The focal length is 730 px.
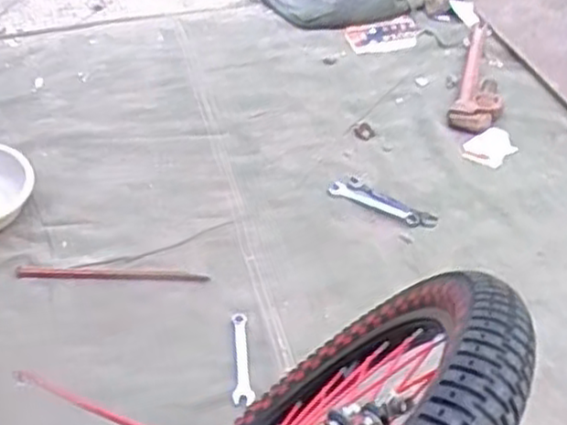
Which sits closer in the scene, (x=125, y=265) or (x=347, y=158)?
(x=125, y=265)

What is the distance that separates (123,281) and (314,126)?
0.42 m

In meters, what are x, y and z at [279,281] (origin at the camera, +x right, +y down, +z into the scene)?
(-0.006, 0.096, 1.026)

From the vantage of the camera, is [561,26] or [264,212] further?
[561,26]

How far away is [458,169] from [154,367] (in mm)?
561

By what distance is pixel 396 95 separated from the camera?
128.6 centimetres

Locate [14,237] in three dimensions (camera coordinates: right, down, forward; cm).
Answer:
(-40.2, 3.7, 106.5)

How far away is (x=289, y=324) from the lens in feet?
3.19

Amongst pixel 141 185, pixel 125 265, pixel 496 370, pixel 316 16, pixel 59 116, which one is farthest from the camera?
pixel 316 16

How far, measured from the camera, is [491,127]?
123.1 centimetres

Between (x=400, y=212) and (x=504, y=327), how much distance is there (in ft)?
2.08

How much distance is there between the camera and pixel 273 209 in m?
1.11

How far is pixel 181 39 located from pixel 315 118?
32.2 centimetres

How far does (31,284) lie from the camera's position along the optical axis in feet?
3.31

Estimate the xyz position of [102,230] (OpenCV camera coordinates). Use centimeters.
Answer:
(-27.3, 2.8, 108.9)

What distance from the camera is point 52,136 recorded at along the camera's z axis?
4.029 feet

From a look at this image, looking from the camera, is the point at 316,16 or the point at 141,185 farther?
the point at 316,16

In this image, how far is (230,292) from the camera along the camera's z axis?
0.98 m

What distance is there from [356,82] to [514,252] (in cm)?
41.6

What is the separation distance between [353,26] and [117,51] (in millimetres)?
458

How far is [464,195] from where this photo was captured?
113.0cm

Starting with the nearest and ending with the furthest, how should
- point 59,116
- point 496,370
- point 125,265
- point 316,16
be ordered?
point 496,370 < point 125,265 < point 59,116 < point 316,16

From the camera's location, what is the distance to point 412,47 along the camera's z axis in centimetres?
136.8
